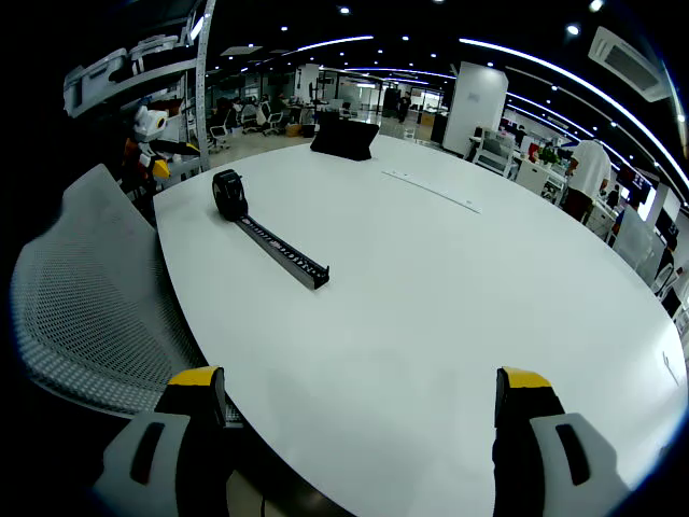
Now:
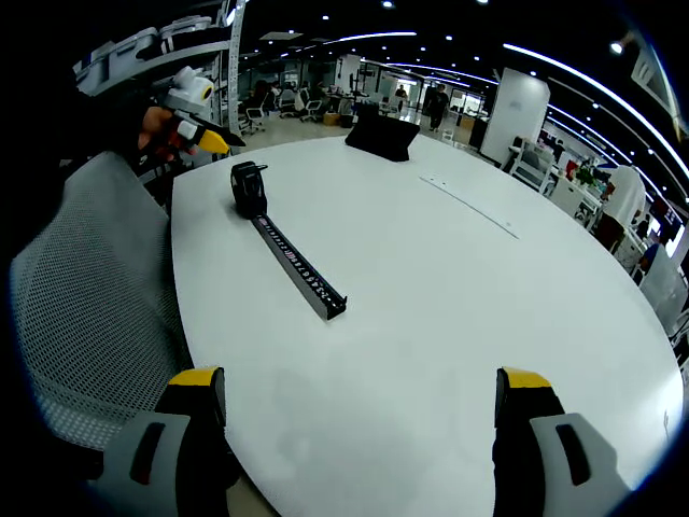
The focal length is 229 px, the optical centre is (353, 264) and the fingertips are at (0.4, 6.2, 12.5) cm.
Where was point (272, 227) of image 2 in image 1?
[255, 224]
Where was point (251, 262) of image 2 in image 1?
[240, 254]
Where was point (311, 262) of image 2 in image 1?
[294, 246]
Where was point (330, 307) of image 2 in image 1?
[316, 278]
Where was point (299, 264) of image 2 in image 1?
[284, 249]
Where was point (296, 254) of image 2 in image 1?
[280, 242]
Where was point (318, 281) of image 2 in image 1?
[302, 260]
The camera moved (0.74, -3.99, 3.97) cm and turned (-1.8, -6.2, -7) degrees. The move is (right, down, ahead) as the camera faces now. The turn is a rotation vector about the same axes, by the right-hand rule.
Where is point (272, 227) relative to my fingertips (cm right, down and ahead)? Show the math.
Match in image 1: (255, 224)
Lens distortion: too large to triangulate
Depth ≈ 32.8 cm
Right of the camera ≈ -12.2 cm
Down from the camera ≈ -5.5 cm
From the fingertips = (right, down, depth) - fingertips = (-12.2, -5.5, 32.8) - (0.4, 6.2, 12.5) = (-12.6, -11.7, 20.3) cm
Between the fingers? no
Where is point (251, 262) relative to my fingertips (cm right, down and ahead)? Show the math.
Match in image 1: (240, 254)
Lens distortion: too large to triangulate
Depth ≈ 28.5 cm
Right of the camera ≈ -13.7 cm
Down from the camera ≈ -0.2 cm
From the fingertips = (right, down, depth) - fingertips = (-13.7, -0.2, 28.5) - (0.4, 6.2, 12.5) = (-14.1, -6.4, 16.0) cm
Between the fingers? no
